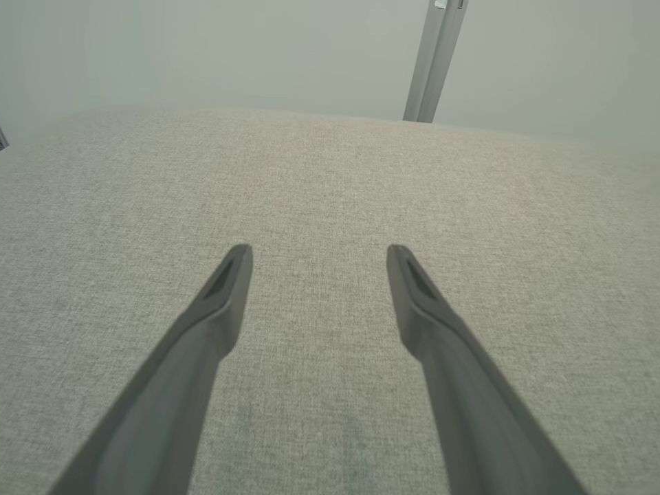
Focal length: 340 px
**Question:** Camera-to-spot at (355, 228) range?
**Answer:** Estimated at 24.3 cm.

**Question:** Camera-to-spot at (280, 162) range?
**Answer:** Estimated at 30.1 cm.

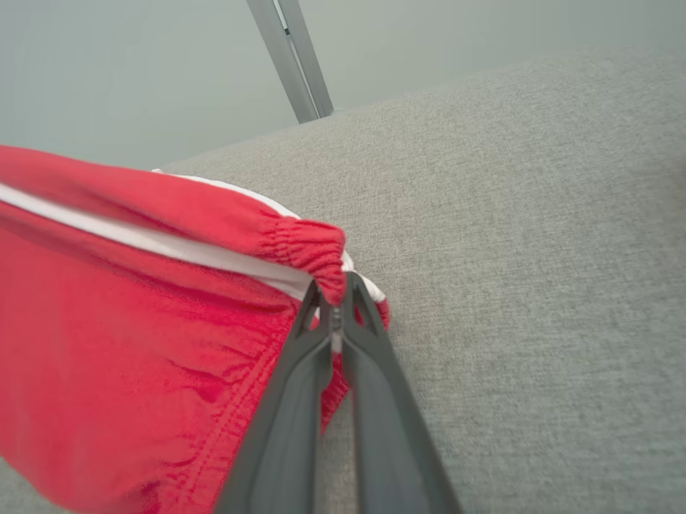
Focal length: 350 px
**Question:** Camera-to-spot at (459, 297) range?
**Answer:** Estimated at 15.0 cm.

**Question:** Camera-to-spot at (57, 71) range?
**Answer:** Estimated at 60.1 cm.

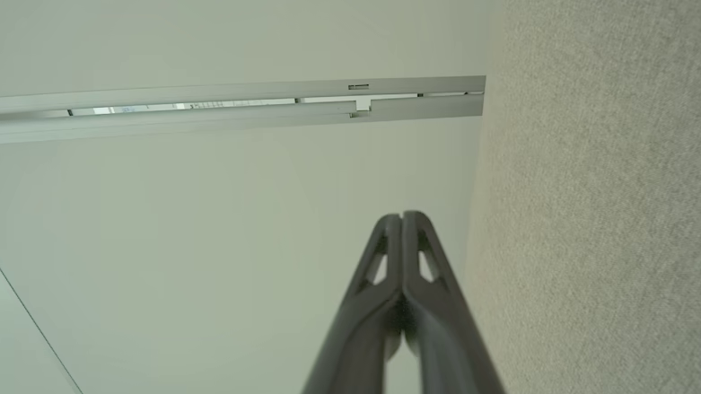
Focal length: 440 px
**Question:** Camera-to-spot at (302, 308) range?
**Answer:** Estimated at 97.4 cm.

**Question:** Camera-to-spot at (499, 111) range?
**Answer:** Estimated at 36.6 cm.

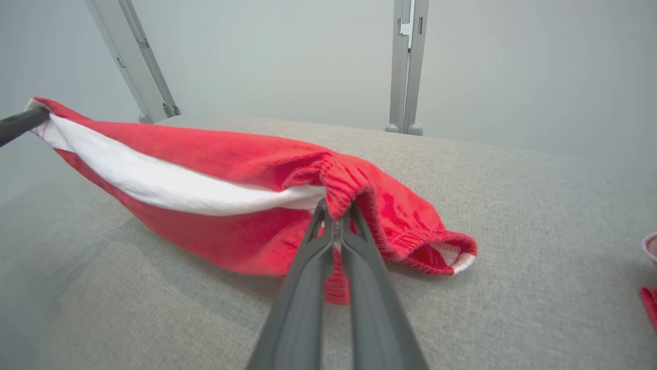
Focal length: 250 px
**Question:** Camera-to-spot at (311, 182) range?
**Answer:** Estimated at 11.4 cm.

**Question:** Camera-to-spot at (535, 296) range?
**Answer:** Estimated at 18.4 cm.

